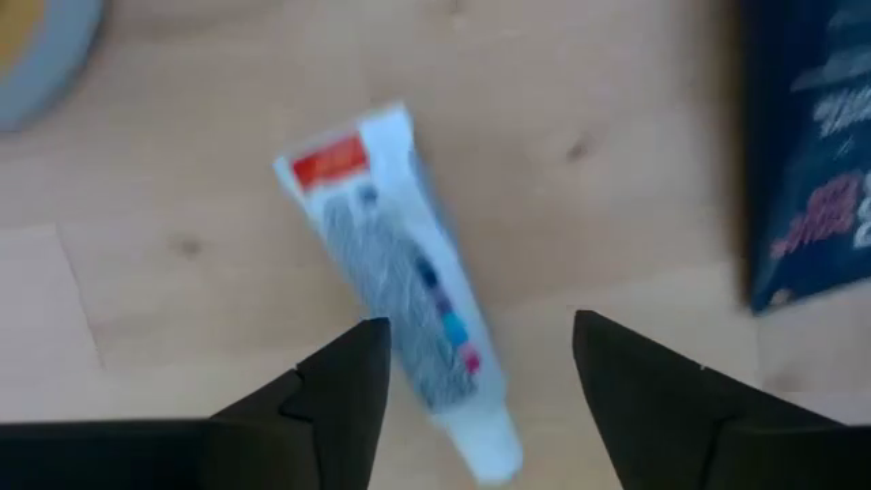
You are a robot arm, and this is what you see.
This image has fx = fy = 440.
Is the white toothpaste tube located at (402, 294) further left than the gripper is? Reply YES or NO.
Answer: YES
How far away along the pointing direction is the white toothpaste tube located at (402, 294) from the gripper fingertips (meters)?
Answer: 0.006 meters
